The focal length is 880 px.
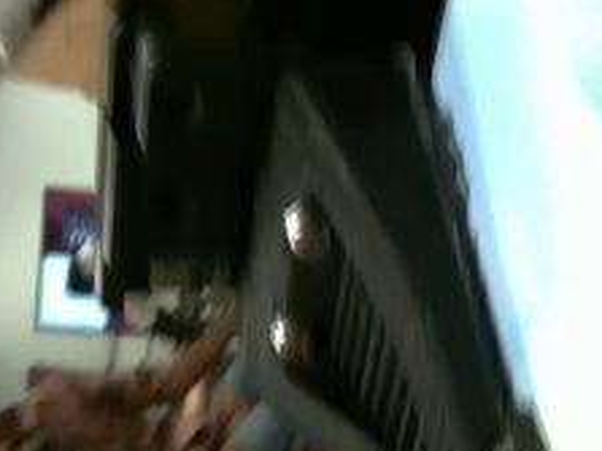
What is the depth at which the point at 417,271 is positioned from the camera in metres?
0.10

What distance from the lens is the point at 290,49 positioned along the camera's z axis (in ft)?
0.43

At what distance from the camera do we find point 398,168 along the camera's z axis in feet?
0.36

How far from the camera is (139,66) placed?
127mm

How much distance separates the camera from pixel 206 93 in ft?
0.43

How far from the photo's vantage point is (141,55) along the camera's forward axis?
126 millimetres

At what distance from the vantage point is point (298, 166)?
0.407ft

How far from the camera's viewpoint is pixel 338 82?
12.3cm
